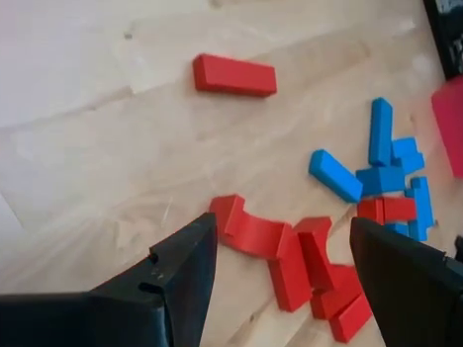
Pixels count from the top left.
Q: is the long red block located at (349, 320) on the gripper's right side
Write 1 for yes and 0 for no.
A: 1
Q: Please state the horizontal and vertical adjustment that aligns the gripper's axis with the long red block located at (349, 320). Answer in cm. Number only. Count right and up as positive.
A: 8.2, -18.7
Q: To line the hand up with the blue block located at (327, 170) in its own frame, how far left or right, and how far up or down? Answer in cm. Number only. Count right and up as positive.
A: 6.1, -4.9
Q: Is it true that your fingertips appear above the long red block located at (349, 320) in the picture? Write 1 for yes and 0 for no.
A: 1
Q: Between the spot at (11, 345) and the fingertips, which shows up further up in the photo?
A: the fingertips
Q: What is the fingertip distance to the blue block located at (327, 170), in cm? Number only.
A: 22.5
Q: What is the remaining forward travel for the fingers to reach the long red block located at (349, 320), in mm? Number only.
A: 153
